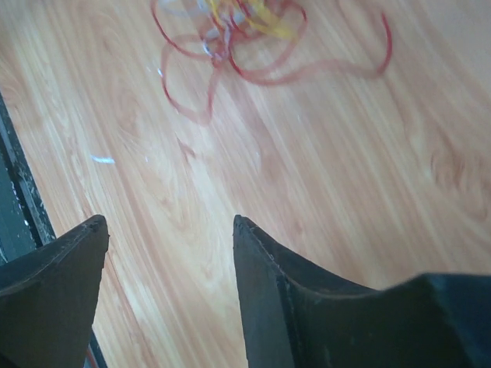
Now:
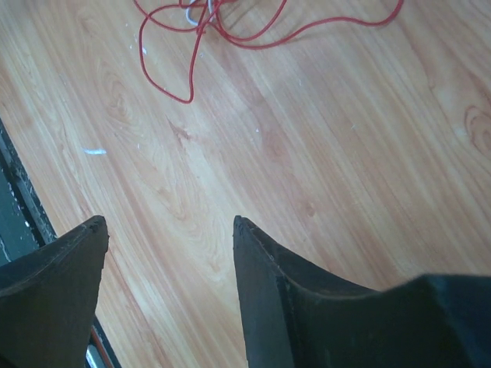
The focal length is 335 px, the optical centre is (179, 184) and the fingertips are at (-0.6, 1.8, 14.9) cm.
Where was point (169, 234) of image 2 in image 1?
[167, 242]
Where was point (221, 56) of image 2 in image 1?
[231, 88]
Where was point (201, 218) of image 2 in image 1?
[200, 228]
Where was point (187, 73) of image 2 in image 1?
[201, 99]
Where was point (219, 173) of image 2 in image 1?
[220, 189]
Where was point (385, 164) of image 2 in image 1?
[365, 194]
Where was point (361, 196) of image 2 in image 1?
[343, 220]
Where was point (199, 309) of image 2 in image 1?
[190, 313]
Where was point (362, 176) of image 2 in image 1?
[345, 203]
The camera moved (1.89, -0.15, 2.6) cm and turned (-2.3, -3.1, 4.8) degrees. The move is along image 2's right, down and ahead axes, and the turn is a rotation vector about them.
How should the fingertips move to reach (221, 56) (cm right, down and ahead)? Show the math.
In image 1: (231, 88)
Lens distortion: small
Without the rotation = (231, 88) rotated by (2.3, 3.1, -4.8) degrees = (241, 67)
Disparity in x = 241 - 221 = 20 px
Pixels from centre = 241 - 179 = 62 px
Depth = (focal length · move right - pixels from centre · move ahead) / disparity = (335 · 1.89 - 62 · 2.6) / 20 = (633.15 - 161.2) / 20 = 471.95 / 20 = 23.6 cm
Right of the camera = (x - centre x) · depth / focal length = (221 - 179) · 23.6 / 335 = 3.0 cm
Down from the camera = (y - centre y) · depth / focal length = (56 - 184) · 23.6 / 335 = -9.0 cm
From the fingertips = (right, down, depth) - fingertips = (3.0, -9.0, 23.6) - (-0.6, 1.8, 14.9) = (3.6, -10.8, 8.7) cm
Between the fingers? no
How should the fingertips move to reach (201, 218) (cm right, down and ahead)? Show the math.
In image 1: (200, 228)
Lens distortion: small
Without the rotation = (200, 228) rotated by (2.3, 3.1, -4.8) degrees = (221, 212)
Disparity in x = 221 - 201 = 20 px
Pixels from centre = 221 - 179 = 42 px
Depth = (focal length · move right - pixels from centre · move ahead) / disparity = (335 · 1.89 - 42 · 2.6) / 20 = (633.15 - 109.2) / 20 = 523.95 / 20 = 26.2 cm
Right of the camera = (x - centre x) · depth / focal length = (201 - 179) · 26.2 / 335 = 1.7 cm
Down from the camera = (y - centre y) · depth / focal length = (218 - 184) · 26.2 / 335 = 2.7 cm
From the fingertips = (right, down, depth) - fingertips = (1.7, 2.7, 26.2) - (-0.6, 1.8, 14.9) = (2.3, 0.9, 11.3) cm
Between the fingers? no
